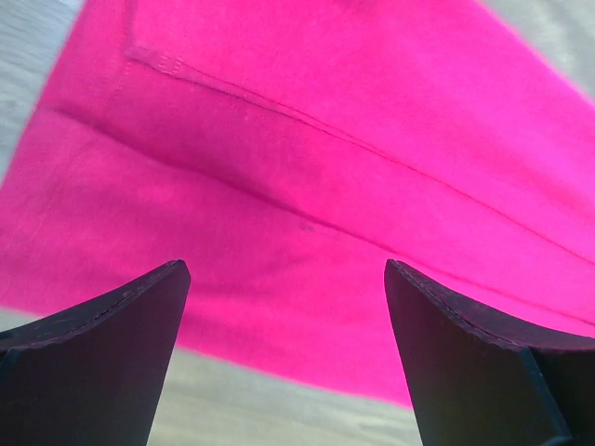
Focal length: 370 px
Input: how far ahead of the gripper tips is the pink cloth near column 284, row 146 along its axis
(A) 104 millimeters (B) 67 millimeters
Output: B
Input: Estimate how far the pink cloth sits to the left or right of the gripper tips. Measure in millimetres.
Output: 2 millimeters left
